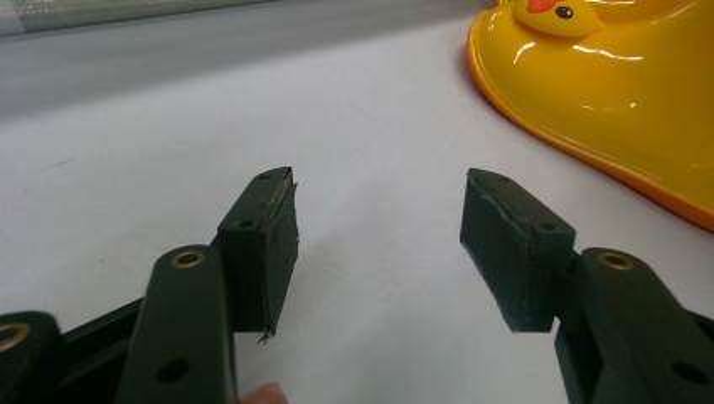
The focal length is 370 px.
Report the depth value at the point at (154,206). A rough figure will do.
Answer:
0.13 m
What's the camera's distance to the point at (218,260)? A rough figure will do.
Answer:
0.07 m
How far are the point at (154,206) and the point at (69,191) from each other? A rough figure will do.
Answer:
0.03 m
What is the distance between the point at (218,260) and the point at (170,293), measured point to point? A rough figure will do.
Answer:
0.01 m
Compared with the point at (174,125), is the point at (69,191) closer to the camera? Yes or no?
Answer:
Yes
